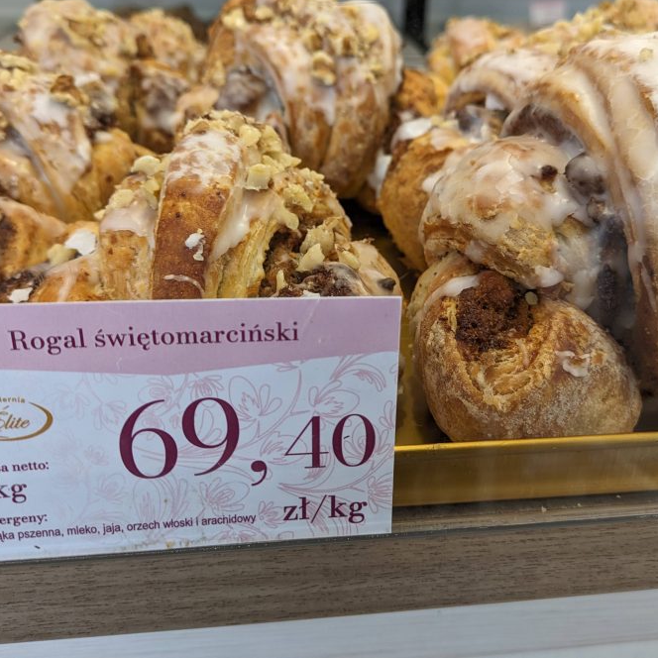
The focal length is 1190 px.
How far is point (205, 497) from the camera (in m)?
0.280
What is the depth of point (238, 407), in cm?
27.1
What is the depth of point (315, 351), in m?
0.268
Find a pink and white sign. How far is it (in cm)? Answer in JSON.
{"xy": [164, 419], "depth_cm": 27.0}
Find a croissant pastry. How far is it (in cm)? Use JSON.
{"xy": [219, 227], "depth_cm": 28.9}
